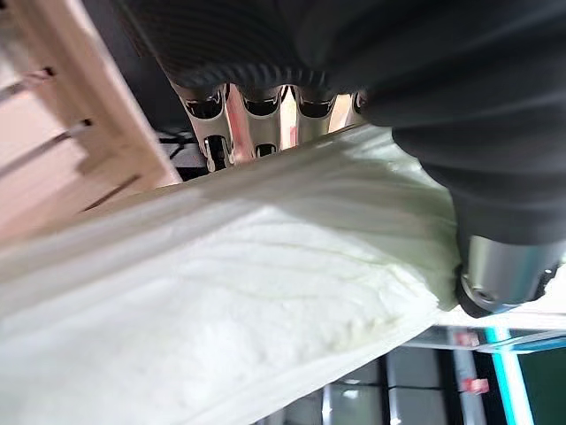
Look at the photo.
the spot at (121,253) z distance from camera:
8.2 centimeters
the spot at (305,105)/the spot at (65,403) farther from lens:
the spot at (305,105)
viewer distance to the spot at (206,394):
8.3 centimeters
